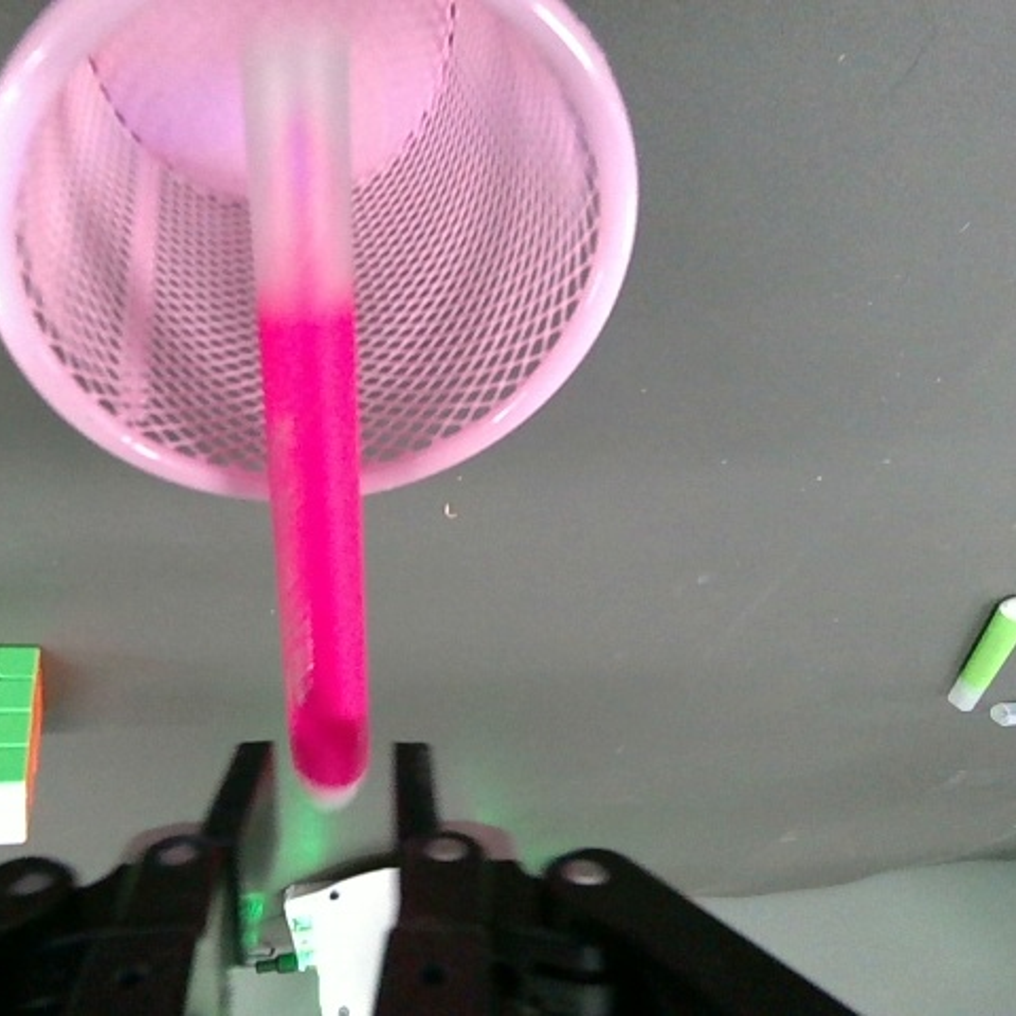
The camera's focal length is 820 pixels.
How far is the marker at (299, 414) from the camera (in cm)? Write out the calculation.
Real span ≈ 1.4 cm
Opposite edges: (264, 416), (359, 413)
Span in pixels = √((359 - 264)² + (416 - 413)²) = 95 px
Depth = focal length × real span / span in pixels = 820 × 1.4 / 95 = 12.1 cm
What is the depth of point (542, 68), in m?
0.11
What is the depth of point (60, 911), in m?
0.11
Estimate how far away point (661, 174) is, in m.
0.21
